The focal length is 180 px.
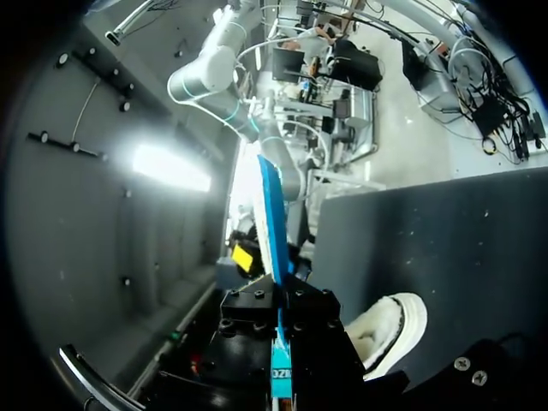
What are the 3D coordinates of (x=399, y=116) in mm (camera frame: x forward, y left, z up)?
(1147, -1030, 816)

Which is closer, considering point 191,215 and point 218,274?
point 218,274

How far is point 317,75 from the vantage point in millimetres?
1627

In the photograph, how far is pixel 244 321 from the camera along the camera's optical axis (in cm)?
7.3

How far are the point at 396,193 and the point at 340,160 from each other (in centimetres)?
250.5

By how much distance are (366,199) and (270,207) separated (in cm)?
34.3

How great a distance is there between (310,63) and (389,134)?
1364 mm

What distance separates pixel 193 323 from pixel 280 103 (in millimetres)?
4437

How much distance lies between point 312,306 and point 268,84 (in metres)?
6.147

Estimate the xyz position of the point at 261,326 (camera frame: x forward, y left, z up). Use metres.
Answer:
(0.070, 0.008, -0.052)

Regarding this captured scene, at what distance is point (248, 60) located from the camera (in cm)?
397.6

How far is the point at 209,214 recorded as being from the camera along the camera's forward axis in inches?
197.90

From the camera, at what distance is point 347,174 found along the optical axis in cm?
231.2

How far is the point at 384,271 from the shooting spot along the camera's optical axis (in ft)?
0.844

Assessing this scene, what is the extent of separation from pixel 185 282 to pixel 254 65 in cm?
681.3

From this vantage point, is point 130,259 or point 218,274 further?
point 130,259

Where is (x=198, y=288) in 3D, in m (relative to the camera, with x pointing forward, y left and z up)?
(4.231, 2.208, -2.096)

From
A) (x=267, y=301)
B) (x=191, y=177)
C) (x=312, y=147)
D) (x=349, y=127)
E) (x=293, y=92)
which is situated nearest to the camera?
(x=267, y=301)

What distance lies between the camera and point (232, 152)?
4.915 m

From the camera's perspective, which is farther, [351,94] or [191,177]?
[191,177]

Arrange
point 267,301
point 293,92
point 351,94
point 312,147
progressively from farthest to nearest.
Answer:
point 293,92, point 312,147, point 351,94, point 267,301

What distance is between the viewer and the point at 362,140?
5.735ft

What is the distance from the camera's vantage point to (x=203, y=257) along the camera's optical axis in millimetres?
5156
